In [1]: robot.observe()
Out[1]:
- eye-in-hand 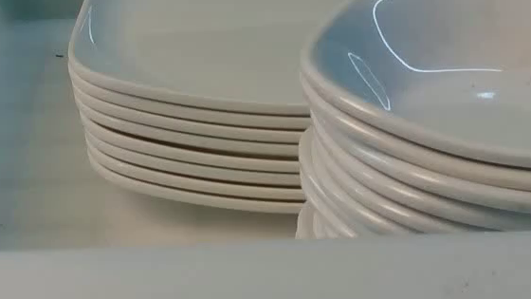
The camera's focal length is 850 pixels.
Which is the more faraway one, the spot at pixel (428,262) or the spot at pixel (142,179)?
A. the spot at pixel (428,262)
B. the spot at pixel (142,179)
B
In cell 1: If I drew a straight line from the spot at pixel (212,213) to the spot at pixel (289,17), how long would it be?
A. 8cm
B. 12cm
B
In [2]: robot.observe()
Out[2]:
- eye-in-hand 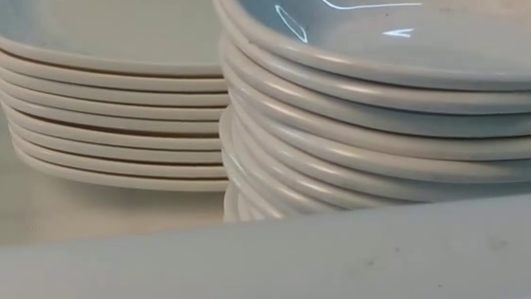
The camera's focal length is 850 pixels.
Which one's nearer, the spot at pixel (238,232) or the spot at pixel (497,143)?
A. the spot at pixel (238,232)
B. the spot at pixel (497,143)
A
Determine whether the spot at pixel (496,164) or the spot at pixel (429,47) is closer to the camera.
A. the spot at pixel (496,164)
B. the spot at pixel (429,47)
A
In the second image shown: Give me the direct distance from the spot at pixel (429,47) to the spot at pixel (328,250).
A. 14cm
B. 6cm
A
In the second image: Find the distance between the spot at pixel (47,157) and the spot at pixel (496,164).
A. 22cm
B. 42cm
A
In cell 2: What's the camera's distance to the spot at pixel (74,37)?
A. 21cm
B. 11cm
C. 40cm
C
